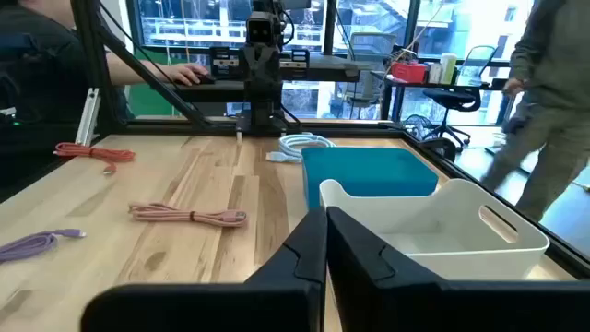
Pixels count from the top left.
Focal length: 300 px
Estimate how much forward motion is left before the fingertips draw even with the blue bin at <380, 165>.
382 mm
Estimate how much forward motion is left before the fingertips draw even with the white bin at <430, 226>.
241 mm
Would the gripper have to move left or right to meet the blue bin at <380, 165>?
right
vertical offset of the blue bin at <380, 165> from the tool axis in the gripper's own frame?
121 mm down
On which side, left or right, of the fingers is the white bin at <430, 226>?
right
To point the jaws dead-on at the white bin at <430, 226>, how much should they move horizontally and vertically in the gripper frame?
159 mm right / 153 mm down
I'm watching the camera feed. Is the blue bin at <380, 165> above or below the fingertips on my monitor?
above
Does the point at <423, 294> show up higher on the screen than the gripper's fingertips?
no
